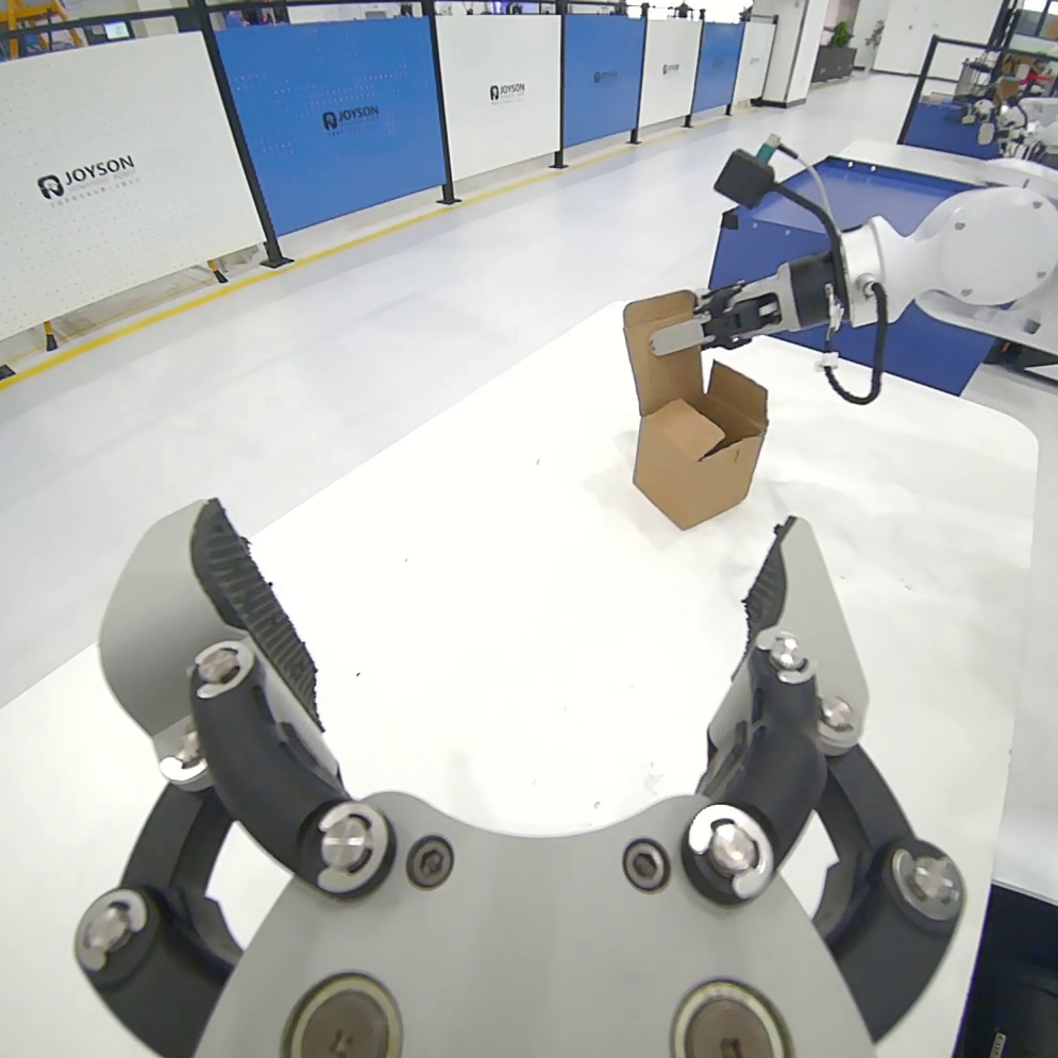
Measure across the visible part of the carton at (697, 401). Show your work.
Real span ≈ 20.7 cm
Edges: (690, 293), (705, 519)
Span in pixels = sqrt((705 - 690)^2 + (519 - 293)^2) = 226 px
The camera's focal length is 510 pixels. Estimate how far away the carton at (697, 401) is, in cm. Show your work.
Depth = focal length * real span / span in pixels = 510 * 20.7 / 226 = 46.7 cm
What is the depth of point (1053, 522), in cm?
143.6
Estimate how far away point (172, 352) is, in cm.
208.4
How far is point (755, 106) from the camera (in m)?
5.804
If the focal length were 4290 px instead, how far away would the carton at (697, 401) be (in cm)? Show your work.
Depth = focal length * real span / span in pixels = 4290 * 20.7 / 226 = 392.9 cm
